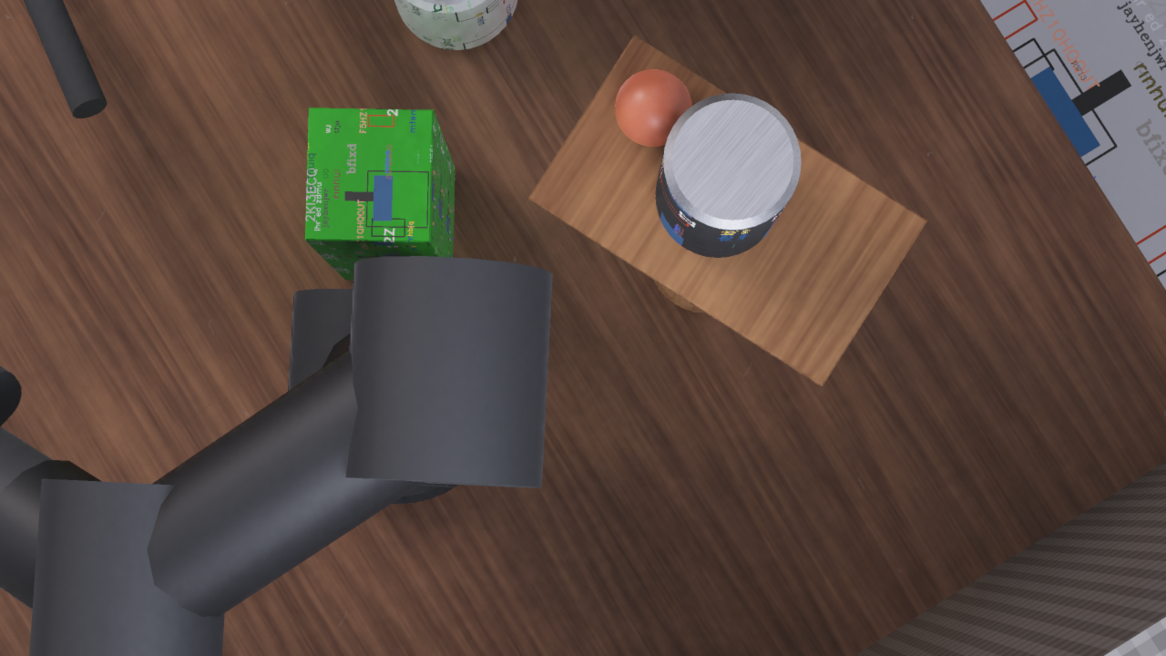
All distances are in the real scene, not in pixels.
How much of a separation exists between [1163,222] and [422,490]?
1017 millimetres

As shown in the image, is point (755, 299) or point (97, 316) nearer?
point (755, 299)

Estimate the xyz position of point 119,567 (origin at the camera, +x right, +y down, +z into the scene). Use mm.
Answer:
(-216, 111, 1009)

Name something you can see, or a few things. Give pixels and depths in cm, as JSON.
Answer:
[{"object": "ball", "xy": [650, 106], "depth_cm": 111.8}, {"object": "box", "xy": [377, 186], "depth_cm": 116.4}]

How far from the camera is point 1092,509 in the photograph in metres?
1.336

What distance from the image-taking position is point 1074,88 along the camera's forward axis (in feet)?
6.825

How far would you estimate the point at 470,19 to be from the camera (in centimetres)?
129.2

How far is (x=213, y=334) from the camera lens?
4.452 feet

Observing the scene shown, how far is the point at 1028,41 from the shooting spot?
2084mm

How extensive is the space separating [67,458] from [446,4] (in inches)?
14.72

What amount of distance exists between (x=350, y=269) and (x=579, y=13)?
8.96 inches

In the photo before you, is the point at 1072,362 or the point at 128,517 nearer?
the point at 128,517

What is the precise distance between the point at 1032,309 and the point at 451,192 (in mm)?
371

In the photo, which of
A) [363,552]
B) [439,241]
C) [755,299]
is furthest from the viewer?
[363,552]

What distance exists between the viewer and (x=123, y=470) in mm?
1350

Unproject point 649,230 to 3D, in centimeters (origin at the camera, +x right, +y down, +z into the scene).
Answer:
(3.6, -5.2, 115.3)

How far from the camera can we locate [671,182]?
103.4 cm

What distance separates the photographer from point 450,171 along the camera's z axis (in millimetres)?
1320
